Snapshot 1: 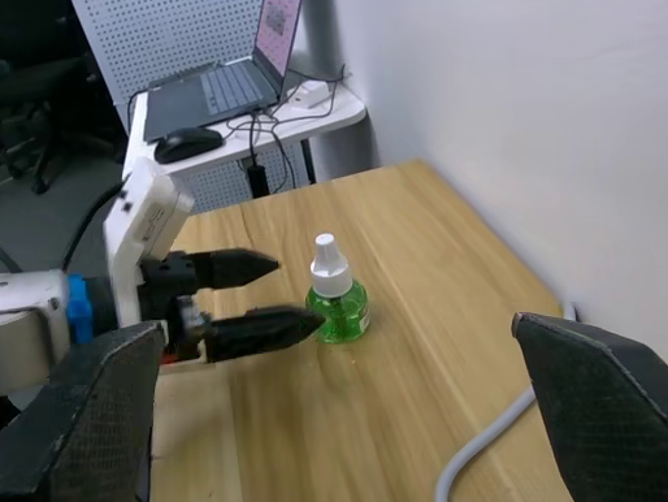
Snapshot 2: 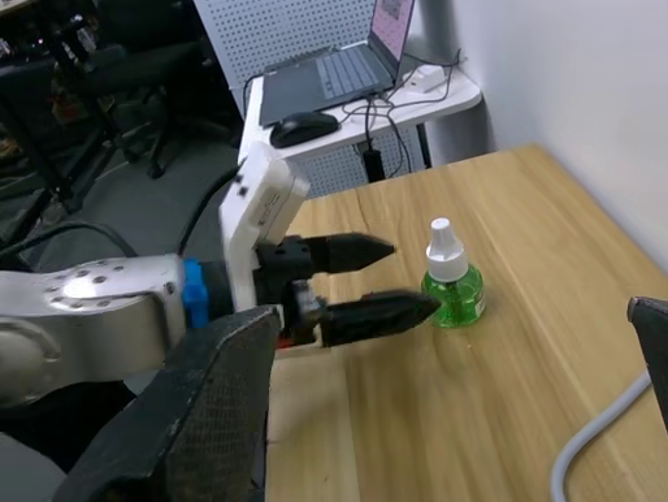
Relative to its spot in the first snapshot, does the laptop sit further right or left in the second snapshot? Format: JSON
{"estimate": "right"}
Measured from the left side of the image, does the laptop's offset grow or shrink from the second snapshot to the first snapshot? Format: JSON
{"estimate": "shrink"}
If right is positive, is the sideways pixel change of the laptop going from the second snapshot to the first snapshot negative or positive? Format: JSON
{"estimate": "negative"}
